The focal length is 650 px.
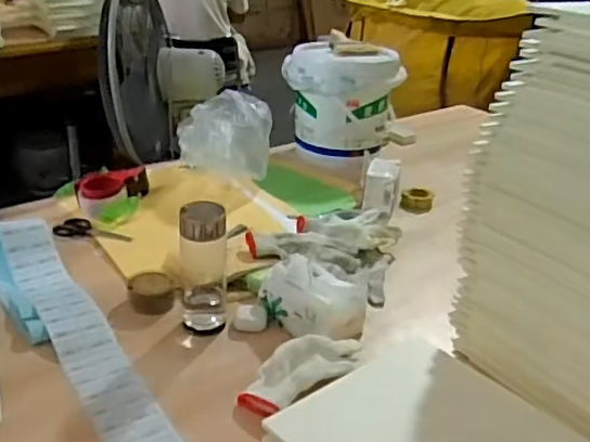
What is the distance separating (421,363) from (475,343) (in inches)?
4.36

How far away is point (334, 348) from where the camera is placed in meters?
0.852

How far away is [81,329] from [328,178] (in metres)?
0.683

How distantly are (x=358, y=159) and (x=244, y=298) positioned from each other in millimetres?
567

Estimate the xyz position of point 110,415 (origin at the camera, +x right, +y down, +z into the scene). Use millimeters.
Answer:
(-222, 234, 772)

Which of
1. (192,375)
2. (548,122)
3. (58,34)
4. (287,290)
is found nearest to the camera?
(548,122)

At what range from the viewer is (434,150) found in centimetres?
163.9

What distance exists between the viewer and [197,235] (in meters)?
0.863

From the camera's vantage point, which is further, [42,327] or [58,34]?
[58,34]

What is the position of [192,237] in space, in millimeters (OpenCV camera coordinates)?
(-137, 23, 865)

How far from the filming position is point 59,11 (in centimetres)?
255.5

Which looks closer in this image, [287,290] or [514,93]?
[514,93]

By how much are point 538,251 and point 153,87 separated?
1002 mm

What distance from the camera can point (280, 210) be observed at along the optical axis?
1237 mm

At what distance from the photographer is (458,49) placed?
2.414m

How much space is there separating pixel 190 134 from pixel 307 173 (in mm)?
282

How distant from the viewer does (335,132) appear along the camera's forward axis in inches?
57.71

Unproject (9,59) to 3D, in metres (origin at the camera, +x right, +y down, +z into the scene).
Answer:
(-1.108, -0.628, 2.483)

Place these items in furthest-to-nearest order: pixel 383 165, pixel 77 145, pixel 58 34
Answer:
pixel 77 145 → pixel 58 34 → pixel 383 165

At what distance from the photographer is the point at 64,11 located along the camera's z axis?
100.34 inches

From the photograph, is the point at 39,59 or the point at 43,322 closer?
the point at 43,322

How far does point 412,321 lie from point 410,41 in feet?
5.651

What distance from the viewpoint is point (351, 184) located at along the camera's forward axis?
4.559 ft
